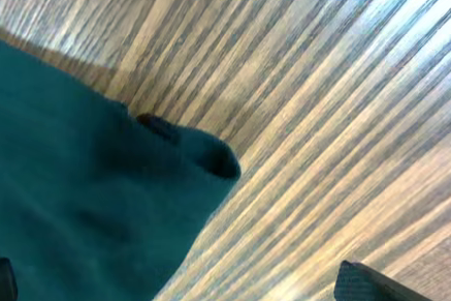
The up/down offset of the dark fabric at (x=13, y=170) from the tool axis, in the gripper's own frame, is 1.5 cm up.
The left/right gap between the gripper fingers and the dark fabric at (x=13, y=170) measures 6.2 cm to the left.
The fingertips would draw even with the dark fabric at (x=13, y=170) after a forward move of 3.6 cm.
